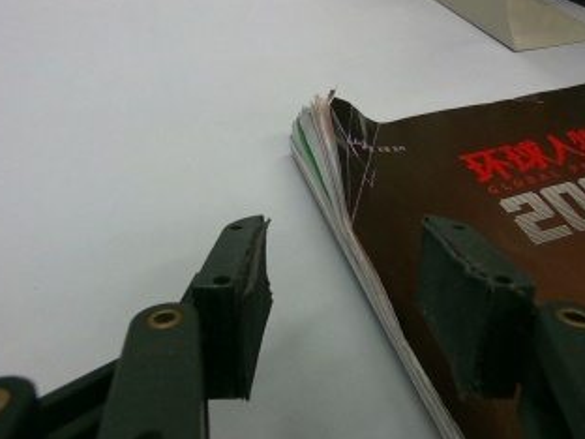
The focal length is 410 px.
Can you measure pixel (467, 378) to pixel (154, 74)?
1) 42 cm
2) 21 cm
2)
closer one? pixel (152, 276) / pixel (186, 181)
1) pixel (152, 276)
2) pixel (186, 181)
1)
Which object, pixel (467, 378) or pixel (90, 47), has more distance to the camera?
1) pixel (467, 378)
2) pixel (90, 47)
2)
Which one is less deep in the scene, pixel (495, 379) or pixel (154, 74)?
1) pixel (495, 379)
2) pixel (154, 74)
1)
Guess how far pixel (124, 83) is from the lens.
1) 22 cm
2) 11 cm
1)
